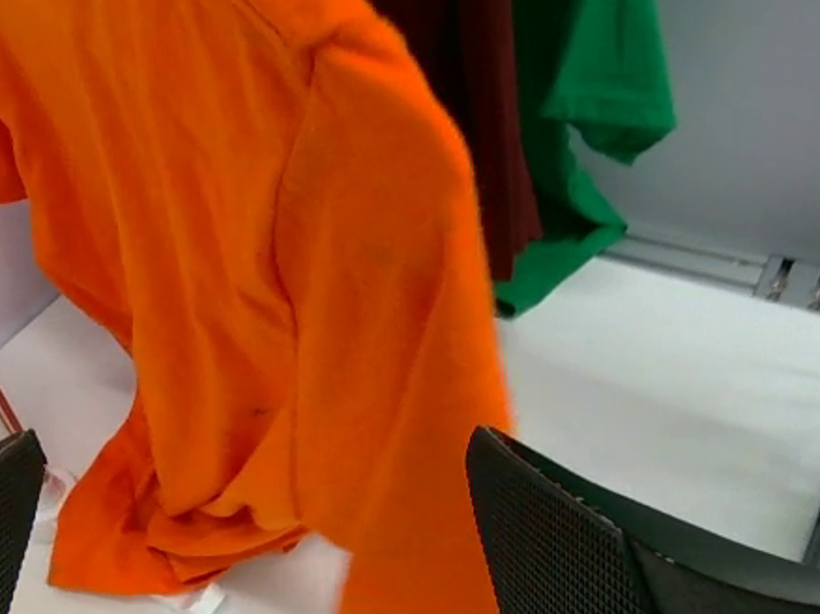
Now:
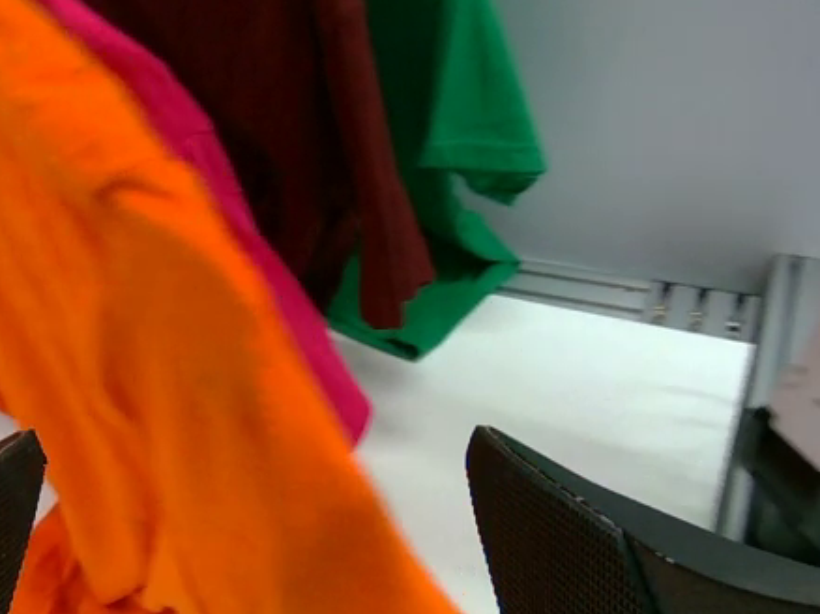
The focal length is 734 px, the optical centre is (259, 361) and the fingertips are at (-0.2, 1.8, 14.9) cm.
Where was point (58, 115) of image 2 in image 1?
out of view
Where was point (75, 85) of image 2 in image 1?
out of view
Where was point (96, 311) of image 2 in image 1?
[271, 186]
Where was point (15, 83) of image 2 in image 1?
out of view
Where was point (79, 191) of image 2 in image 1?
[284, 52]
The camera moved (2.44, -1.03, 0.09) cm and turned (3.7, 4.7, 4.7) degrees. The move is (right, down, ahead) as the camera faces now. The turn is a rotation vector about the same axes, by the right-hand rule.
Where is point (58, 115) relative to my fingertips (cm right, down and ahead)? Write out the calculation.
In image 1: out of view, so can't triangulate
Estimated depth ≈ 14.4 cm
Right of the camera = (x − centre x) × depth / focal length = (58 − 259) × 14.4 / 734 = -3.9 cm
Down from the camera = (y − centre y) × depth / focal length = (115 − 361) × 14.4 / 734 = -4.8 cm
From the fingertips = (right, down, depth) − fingertips = (-3.9, -4.8, 14.4) − (-0.2, 1.8, 14.9) = (-3.7, -6.6, -0.5) cm
Is that point where the fingertips would close? no
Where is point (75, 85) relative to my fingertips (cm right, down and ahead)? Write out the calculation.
In image 1: out of view, so can't triangulate
Estimated depth ≈ 14.8 cm
Right of the camera = (x − centre x) × depth / focal length = (75 − 259) × 14.8 / 734 = -3.7 cm
Down from the camera = (y − centre y) × depth / focal length = (85 − 361) × 14.8 / 734 = -5.6 cm
From the fingertips = (right, down, depth) − fingertips = (-3.7, -5.6, 14.8) − (-0.2, 1.8, 14.9) = (-3.5, -7.4, -0.1) cm
Is that point where the fingertips would close? no
